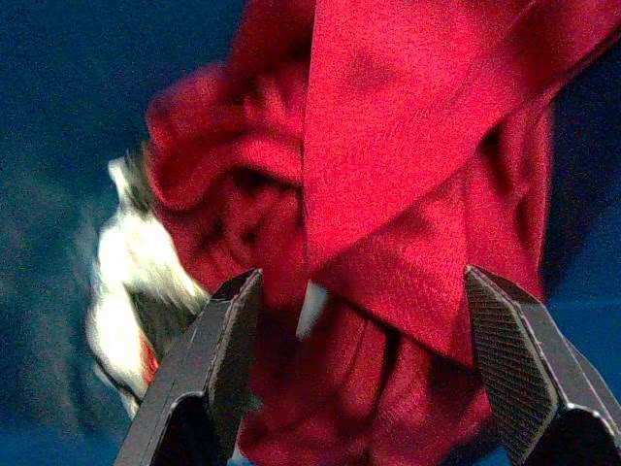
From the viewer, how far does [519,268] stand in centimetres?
12.4

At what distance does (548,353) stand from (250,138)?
0.299 feet

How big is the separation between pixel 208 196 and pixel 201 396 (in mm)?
81

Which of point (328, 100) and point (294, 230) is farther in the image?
point (294, 230)

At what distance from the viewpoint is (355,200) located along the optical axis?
10.1 cm

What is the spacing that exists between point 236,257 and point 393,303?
54mm

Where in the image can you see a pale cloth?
(126, 273)

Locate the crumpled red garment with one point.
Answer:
(388, 175)

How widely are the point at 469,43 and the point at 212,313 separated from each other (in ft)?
0.32

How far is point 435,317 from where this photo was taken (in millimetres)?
105

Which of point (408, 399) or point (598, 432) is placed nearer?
point (598, 432)

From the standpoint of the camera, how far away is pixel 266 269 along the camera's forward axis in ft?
0.45

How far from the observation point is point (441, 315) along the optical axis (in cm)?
10.5

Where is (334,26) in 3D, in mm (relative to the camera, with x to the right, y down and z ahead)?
(5, -54, 104)

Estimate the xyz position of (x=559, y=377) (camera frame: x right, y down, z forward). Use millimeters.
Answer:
(43, 26, 70)

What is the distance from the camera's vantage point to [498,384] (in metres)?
0.09

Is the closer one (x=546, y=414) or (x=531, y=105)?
(x=546, y=414)

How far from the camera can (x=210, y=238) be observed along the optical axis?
0.433ft

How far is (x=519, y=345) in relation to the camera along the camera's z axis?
0.08 metres
